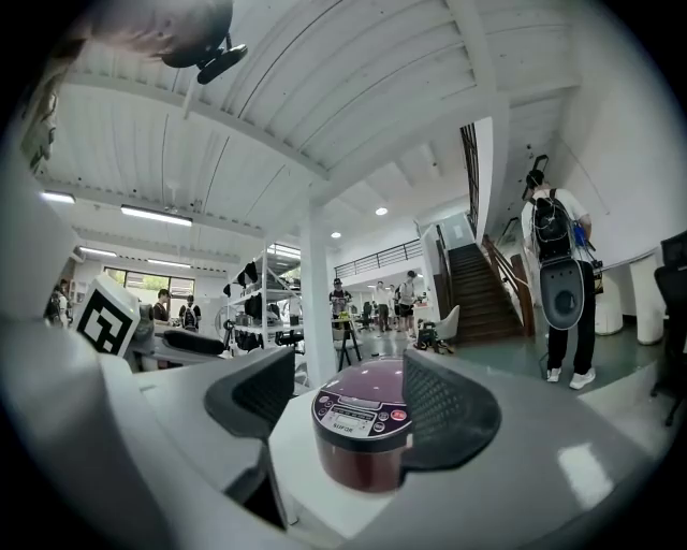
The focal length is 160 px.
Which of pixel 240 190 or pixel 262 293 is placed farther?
pixel 240 190

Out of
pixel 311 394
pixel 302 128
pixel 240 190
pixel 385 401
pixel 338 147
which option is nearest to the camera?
pixel 385 401

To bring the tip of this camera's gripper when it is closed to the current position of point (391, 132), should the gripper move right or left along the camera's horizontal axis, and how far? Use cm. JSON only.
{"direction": "right", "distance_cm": 43.9}

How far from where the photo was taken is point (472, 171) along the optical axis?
271.5 cm

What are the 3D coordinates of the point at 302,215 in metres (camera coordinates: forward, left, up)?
(2.051, 0.609, 0.737)

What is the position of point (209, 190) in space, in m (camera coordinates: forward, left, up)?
(1.742, 1.960, 1.136)

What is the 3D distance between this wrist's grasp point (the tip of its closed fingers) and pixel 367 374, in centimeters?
29.1

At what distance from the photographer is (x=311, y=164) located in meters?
1.654

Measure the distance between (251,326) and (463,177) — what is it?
315.64 inches

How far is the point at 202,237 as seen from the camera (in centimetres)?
285.2

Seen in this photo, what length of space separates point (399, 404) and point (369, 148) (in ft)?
6.366

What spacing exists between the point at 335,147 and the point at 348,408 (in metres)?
2.082

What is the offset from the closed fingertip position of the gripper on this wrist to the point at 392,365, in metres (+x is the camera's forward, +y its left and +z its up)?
(0.236, -0.112, -0.172)

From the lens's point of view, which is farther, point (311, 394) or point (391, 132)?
point (391, 132)

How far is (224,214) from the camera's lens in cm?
232.0

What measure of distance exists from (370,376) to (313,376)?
5.151 ft

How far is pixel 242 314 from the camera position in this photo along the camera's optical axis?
233.6 centimetres

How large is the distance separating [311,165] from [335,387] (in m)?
2.032

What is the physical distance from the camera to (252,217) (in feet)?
8.455

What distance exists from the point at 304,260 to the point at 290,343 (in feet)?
6.440

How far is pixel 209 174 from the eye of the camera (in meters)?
1.499

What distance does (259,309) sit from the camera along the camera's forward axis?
148.4 centimetres

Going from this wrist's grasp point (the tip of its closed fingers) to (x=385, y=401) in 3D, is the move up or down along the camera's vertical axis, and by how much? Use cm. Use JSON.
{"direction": "down", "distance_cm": 17.2}

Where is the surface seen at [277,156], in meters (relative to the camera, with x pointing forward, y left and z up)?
(1.380, 0.722, 1.174)

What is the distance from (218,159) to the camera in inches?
53.05

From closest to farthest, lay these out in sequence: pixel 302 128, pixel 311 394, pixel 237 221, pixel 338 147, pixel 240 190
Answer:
pixel 311 394 < pixel 302 128 < pixel 338 147 < pixel 240 190 < pixel 237 221

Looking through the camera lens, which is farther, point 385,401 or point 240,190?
point 240,190
